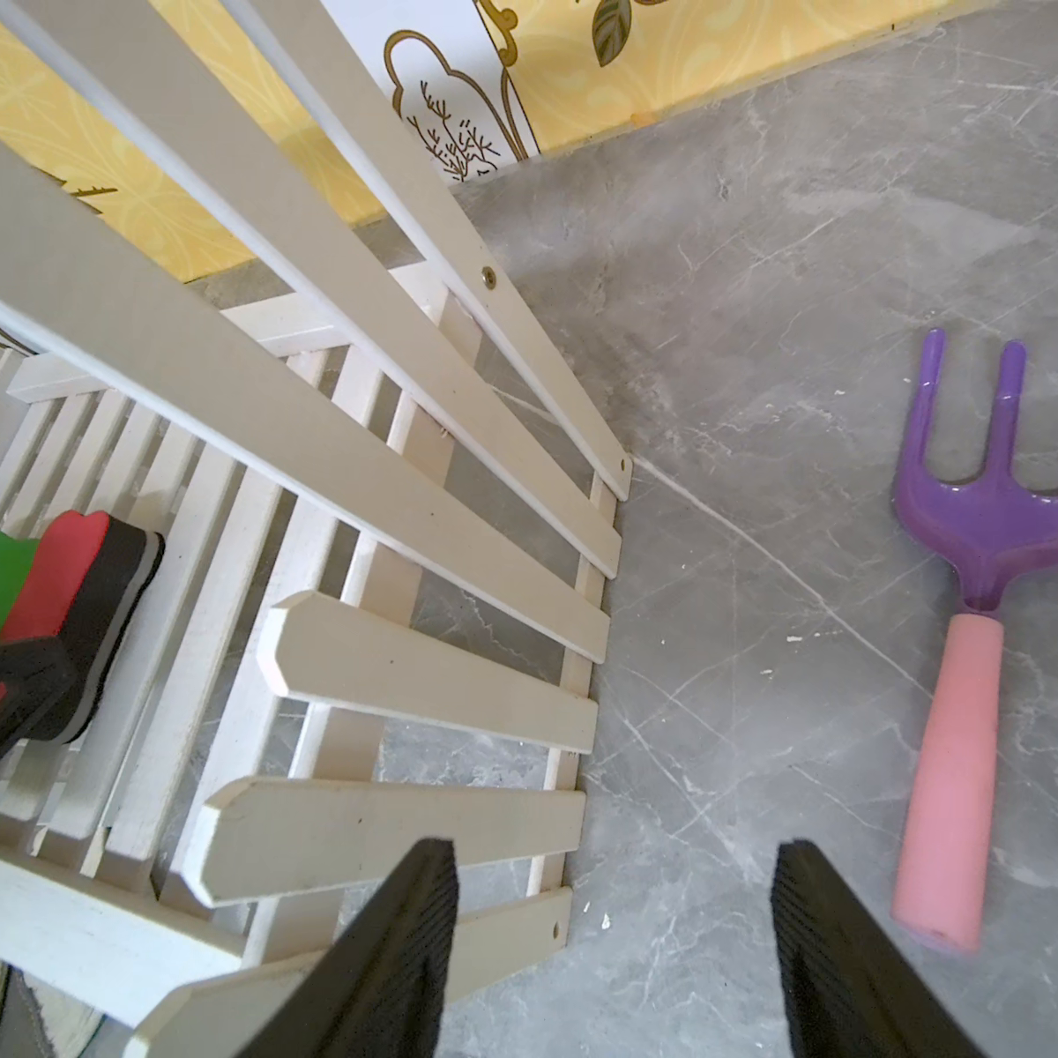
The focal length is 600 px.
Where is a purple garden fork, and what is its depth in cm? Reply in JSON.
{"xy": [1004, 531], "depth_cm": 23.0}
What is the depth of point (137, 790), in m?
0.180
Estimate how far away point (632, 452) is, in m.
0.320
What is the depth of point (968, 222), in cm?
29.5
